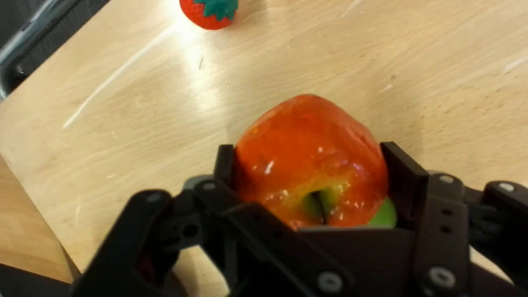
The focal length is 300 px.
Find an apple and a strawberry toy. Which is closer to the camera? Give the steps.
Apple: at (310, 167), depth ≈ 13.2 cm
Strawberry toy: at (209, 12), depth ≈ 23.7 cm
Depths: 13.2 < 23.7
Answer: apple
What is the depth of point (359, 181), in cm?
13.6
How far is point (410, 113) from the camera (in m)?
0.239
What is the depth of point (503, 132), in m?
0.221
